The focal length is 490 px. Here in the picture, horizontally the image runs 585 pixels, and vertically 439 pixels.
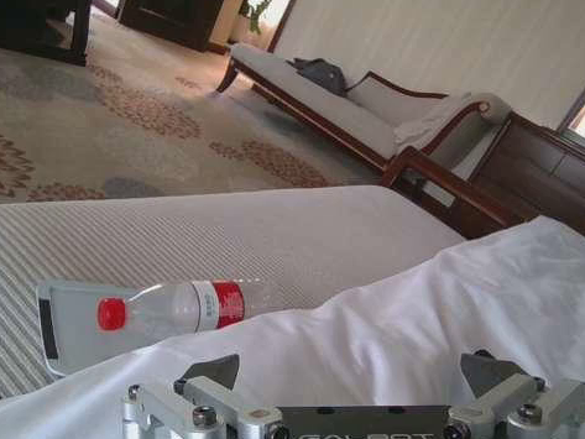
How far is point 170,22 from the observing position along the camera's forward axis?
4393mm

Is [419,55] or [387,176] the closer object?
[387,176]

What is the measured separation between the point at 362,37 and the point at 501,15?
1019 mm

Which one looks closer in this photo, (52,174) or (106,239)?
(106,239)

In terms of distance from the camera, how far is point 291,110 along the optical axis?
3.663 metres

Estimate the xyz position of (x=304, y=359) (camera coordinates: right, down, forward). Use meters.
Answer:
(0.008, 0.090, 0.311)

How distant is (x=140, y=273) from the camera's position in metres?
0.620

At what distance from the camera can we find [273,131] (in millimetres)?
3413

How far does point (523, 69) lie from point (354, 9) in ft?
4.532

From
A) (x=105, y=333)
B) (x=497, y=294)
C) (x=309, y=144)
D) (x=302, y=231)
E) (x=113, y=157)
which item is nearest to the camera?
(x=105, y=333)

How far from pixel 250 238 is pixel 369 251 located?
0.305 metres

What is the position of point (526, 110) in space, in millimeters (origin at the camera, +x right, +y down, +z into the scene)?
(1577, -735, 3238)

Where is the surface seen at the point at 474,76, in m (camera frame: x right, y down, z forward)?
(1.277, -1.005, 3.407)

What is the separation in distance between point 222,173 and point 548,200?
6.251 ft

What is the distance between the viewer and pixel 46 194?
1512 mm

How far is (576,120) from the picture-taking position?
305.0 centimetres

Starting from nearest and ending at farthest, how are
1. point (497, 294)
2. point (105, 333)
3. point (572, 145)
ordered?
point (105, 333) < point (497, 294) < point (572, 145)

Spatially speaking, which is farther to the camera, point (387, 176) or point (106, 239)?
point (387, 176)

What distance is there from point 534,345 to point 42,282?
20.53 inches

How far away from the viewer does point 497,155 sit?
295.0 cm

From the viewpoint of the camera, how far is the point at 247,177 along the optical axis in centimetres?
243.3

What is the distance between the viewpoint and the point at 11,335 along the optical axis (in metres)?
0.452

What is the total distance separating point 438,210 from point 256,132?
1.311 metres
